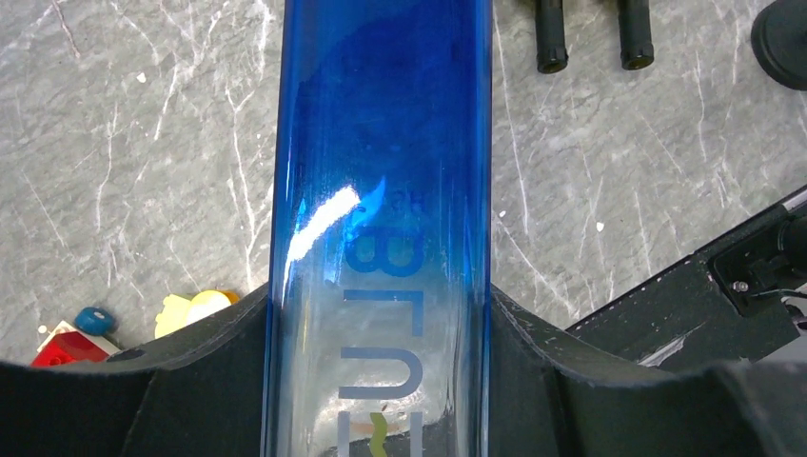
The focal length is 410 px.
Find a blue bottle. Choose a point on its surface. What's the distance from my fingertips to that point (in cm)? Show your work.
Where the fingertips would meet: at (385, 279), depth ≈ 14.9 cm
Blue bottle: at (377, 380), depth ≈ 10.1 cm
Ahead = object depth − fingertip depth = 10.1 − 14.9 = -4.8 cm
Right of the fingertips ≈ 0.0 cm
Down from the fingertips ≈ 1.9 cm
Distance = √(ahead² + right² + down²) = √((-4.8)² + 0.0² + 1.9²) = 5.2 cm
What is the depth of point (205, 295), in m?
0.364
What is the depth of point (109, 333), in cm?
38.2
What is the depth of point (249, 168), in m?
0.415
